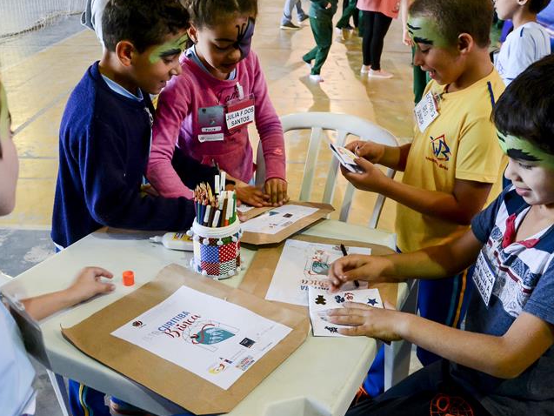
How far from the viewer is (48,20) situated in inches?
297

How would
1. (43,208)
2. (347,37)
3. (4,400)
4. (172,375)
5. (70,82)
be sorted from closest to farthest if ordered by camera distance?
(4,400), (172,375), (43,208), (70,82), (347,37)

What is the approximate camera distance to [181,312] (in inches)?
40.9

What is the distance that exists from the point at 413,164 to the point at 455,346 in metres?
0.73

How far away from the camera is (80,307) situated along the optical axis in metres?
1.06

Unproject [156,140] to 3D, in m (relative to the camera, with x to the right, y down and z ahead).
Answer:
(-0.33, -0.19, 1.48)

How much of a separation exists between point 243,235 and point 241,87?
0.58 metres

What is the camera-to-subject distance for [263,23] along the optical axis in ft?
26.8

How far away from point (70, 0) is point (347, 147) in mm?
7915

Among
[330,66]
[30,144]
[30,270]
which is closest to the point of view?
[30,270]

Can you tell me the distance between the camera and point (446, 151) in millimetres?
1491

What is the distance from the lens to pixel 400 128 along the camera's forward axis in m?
4.28

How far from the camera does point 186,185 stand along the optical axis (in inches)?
64.5

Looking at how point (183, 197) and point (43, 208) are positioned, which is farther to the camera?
point (43, 208)

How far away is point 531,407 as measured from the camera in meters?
1.09

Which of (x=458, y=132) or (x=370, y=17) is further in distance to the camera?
(x=370, y=17)

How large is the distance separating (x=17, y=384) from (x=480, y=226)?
1.01 meters

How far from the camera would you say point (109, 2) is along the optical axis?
52.6 inches

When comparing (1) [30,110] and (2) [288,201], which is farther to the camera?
(1) [30,110]

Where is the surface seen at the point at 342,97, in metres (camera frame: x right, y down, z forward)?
(0.61, -1.03, 5.03)

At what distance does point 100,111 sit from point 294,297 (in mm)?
623

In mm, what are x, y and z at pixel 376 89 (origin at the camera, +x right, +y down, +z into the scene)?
(972, -1165, 5311)

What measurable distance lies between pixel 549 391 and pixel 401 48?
21.7 ft
